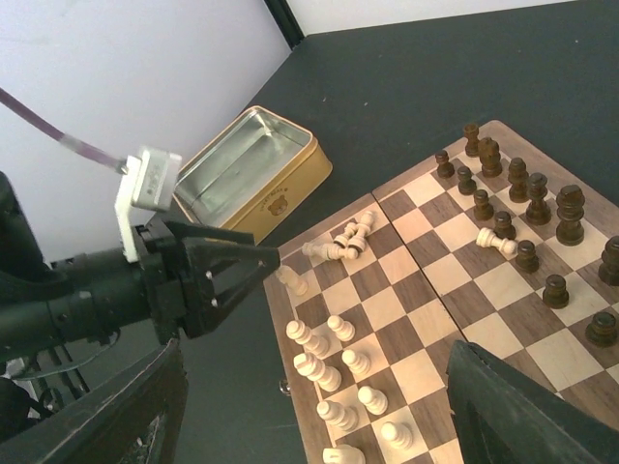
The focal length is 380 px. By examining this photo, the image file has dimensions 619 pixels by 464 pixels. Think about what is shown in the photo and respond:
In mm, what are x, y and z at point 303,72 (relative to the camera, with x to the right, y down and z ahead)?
(-4, -292, 687)

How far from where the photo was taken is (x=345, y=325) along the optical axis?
30.9 centimetres

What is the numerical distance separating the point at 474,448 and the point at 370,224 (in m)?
0.29

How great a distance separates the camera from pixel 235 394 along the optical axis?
1.191 feet

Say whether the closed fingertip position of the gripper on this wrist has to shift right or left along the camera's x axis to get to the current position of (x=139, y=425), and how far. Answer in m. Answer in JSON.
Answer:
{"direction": "left", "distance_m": 0.035}

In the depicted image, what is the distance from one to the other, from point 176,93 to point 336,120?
33.0 cm

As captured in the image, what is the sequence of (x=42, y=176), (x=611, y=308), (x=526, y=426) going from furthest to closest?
(x=42, y=176) > (x=611, y=308) > (x=526, y=426)

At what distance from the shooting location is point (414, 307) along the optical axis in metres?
0.30

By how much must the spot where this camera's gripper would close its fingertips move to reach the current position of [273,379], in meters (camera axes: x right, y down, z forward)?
(-0.033, 0.103, 0.257)

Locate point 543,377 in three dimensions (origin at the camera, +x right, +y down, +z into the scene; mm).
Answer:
(149, 91, 235)

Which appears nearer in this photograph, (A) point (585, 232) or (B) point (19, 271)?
(B) point (19, 271)

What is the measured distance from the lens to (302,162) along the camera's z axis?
1.479 feet

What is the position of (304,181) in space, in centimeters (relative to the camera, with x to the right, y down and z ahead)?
(-0.2, -6.3, 46.5)

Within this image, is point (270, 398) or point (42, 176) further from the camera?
point (42, 176)

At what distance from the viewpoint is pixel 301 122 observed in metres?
0.59

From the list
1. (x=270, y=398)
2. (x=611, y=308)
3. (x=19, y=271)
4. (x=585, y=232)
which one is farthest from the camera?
(x=270, y=398)

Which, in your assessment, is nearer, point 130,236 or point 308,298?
point 130,236

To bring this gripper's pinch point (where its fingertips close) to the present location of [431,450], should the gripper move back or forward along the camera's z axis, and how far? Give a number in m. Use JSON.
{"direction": "forward", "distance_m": 0.145}

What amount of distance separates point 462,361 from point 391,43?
2.028 feet

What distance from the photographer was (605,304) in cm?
24.1

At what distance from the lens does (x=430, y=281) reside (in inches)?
12.10

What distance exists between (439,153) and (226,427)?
320mm

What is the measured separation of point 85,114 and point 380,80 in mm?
467

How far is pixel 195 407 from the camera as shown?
1.234 ft

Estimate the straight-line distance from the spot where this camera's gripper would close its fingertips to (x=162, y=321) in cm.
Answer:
17.7

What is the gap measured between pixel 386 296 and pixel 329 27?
2.135 feet

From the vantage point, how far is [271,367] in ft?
1.18
